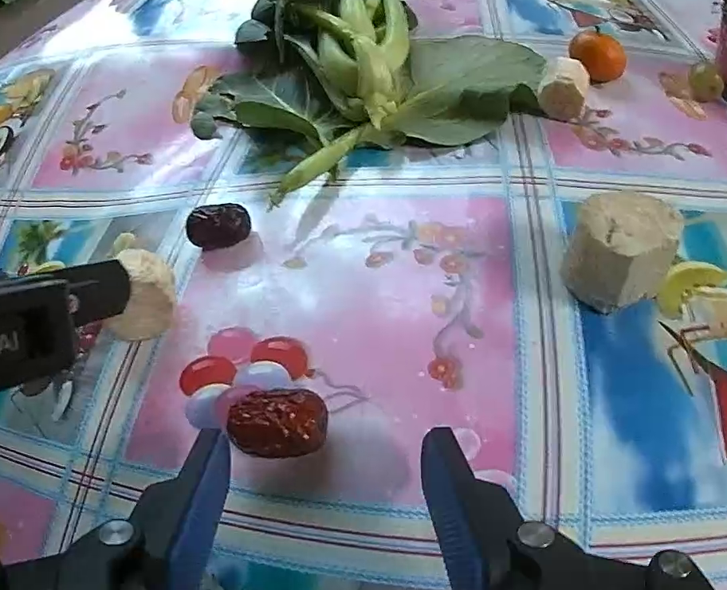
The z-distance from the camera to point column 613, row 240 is 12.6 cm.
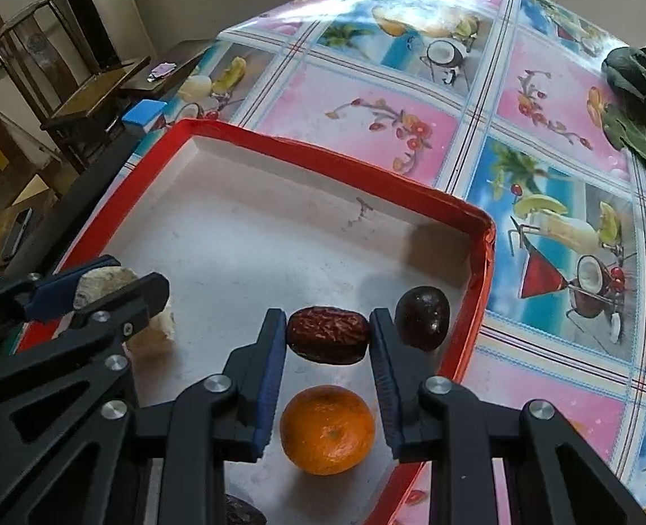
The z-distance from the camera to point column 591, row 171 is 18.3 cm.
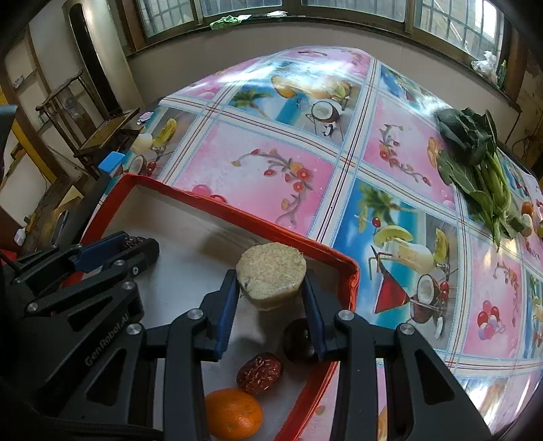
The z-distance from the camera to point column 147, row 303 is 12.3 cm.
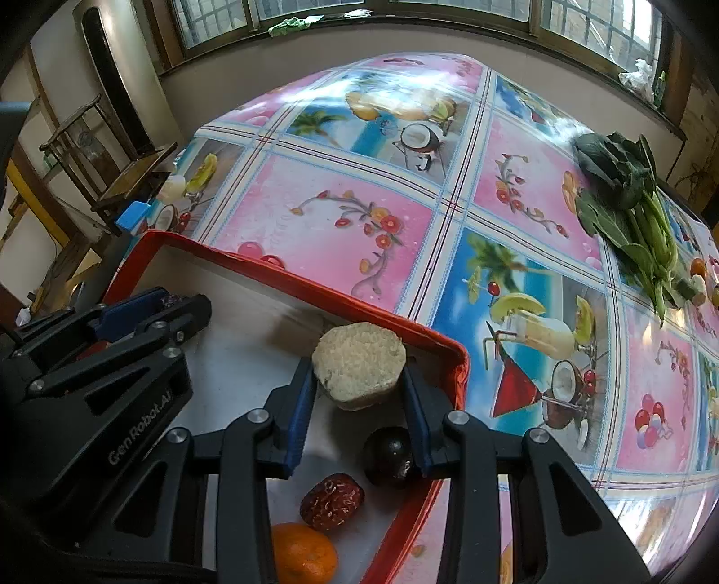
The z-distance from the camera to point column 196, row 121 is 117.4 cm.
